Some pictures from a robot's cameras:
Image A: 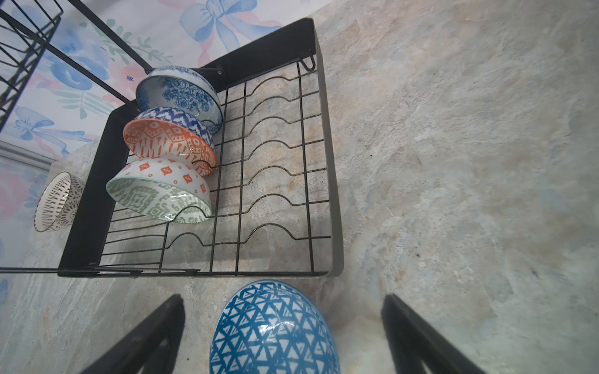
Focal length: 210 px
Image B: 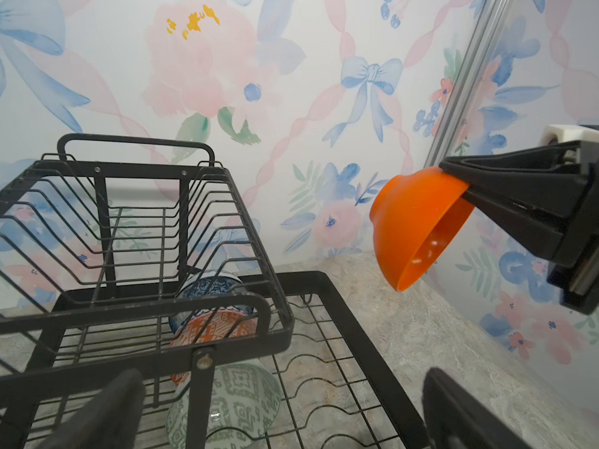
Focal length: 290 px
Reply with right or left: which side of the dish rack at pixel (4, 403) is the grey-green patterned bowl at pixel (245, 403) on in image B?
right
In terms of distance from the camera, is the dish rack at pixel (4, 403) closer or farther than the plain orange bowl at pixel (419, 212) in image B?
closer
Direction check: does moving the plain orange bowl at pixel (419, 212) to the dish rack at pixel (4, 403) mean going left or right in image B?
left
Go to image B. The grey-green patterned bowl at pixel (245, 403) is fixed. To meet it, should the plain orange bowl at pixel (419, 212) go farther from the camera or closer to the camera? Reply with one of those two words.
farther
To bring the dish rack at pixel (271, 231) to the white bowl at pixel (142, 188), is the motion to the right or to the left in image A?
left
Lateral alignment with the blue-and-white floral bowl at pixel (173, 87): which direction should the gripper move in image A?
left
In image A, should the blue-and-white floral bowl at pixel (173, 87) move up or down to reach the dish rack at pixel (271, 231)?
down
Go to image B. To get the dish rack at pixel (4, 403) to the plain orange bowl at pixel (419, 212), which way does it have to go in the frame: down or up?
up
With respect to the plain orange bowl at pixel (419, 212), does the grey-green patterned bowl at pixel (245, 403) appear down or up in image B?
down
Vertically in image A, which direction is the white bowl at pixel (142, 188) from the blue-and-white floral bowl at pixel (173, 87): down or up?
down
